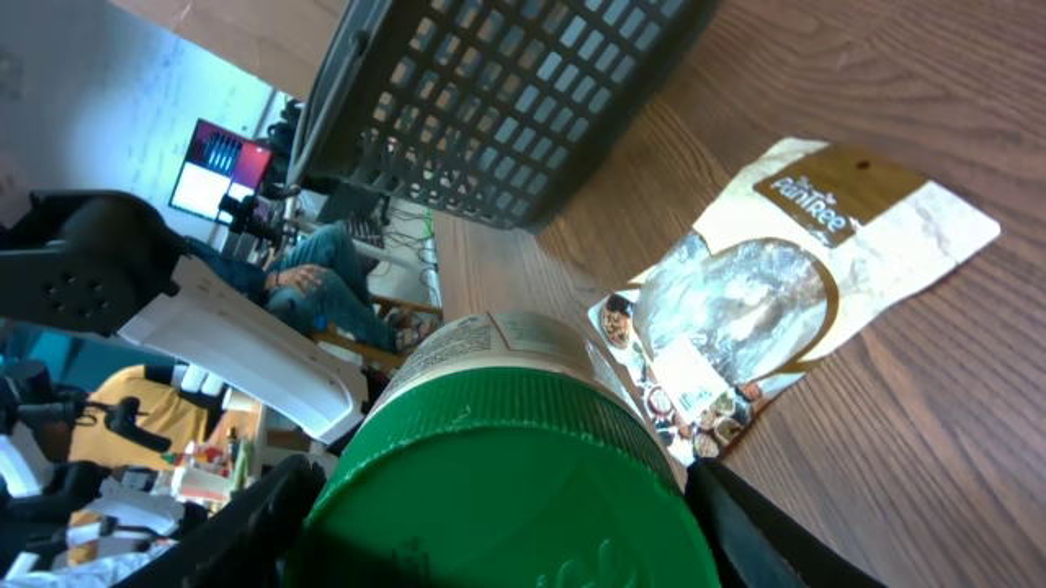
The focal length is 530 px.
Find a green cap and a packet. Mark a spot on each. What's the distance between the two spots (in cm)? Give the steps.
Green cap: at (502, 487), depth ≈ 7.1 cm
Packet: at (829, 234), depth ≈ 31.0 cm
Difference in the image plane ≈ 19.4 cm
Depth difference = 31.0 - 7.1 = 23.9 cm
Distance = √(difference in the image plane² + depth difference²) = √(19.4² + 23.9²) = 30.8 cm
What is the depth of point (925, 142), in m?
0.32
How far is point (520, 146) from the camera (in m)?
0.55
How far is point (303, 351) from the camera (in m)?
0.45
